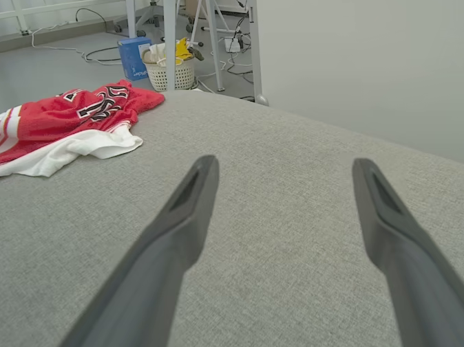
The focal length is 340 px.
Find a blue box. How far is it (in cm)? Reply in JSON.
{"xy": [131, 46], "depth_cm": 170.3}
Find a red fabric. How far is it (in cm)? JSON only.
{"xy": [36, 124], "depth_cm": 37.4}
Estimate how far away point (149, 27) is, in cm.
285.5
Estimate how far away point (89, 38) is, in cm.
272.4
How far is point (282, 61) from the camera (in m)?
0.770
